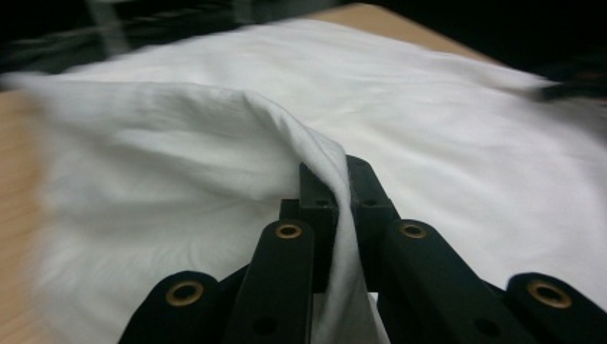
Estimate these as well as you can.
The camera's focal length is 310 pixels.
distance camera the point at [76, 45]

About 178.0 centimetres.

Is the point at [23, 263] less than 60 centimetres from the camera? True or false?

True.

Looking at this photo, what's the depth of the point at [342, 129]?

Close to 37.5 centimetres.

